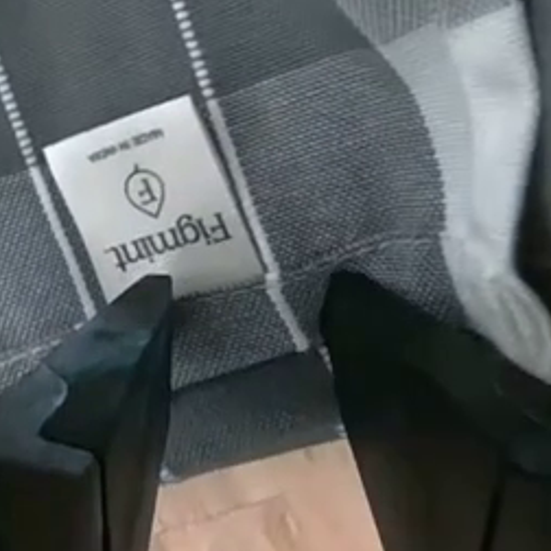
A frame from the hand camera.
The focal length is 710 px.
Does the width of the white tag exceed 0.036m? no
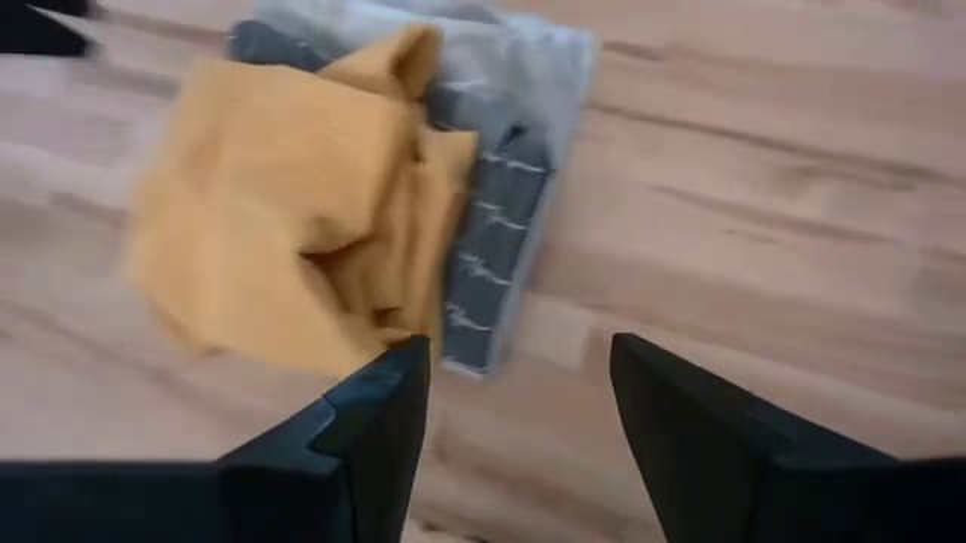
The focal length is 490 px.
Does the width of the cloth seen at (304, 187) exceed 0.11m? yes
